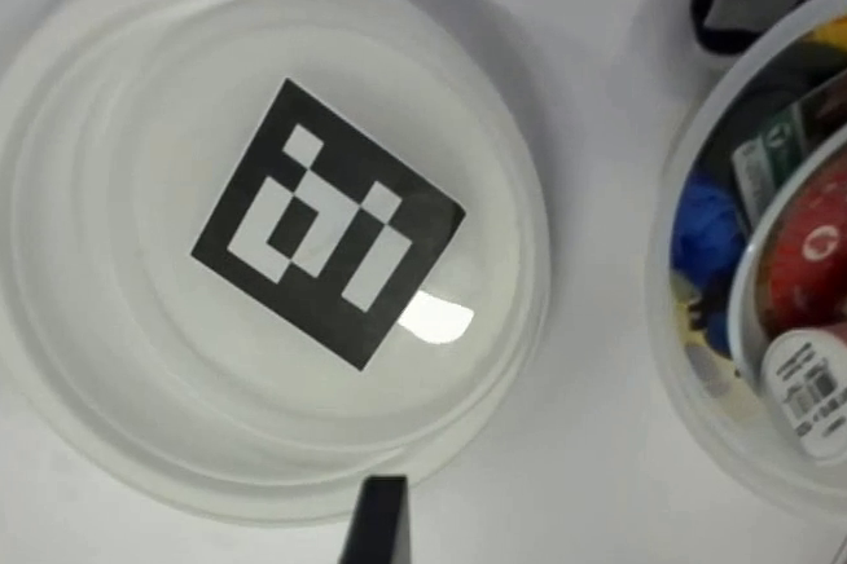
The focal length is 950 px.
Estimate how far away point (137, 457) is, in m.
0.265
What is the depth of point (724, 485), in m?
0.286
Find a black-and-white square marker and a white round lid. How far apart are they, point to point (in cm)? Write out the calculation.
Black-and-white square marker: pixel (327, 221), depth ≈ 24.3 cm
White round lid: pixel (69, 299), depth ≈ 25.5 cm
Difference across the image ≈ 7.3 cm
Depth difference = 25.5 - 24.3 = 1.2 cm
Straight-line distance = √(difference across the image² + depth difference²) = √(7.3² + 1.2²) = 7.4 cm
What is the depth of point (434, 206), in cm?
23.7
